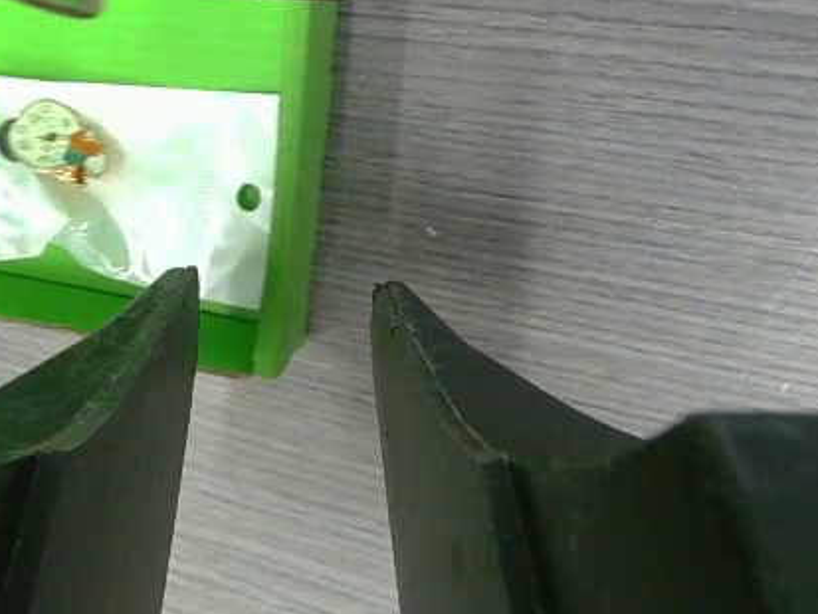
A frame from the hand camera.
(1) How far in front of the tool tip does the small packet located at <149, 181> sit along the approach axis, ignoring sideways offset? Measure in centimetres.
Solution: Roughly 3.0 centimetres ahead of the tips.
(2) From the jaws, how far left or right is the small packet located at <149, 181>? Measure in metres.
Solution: 0.029 metres left.
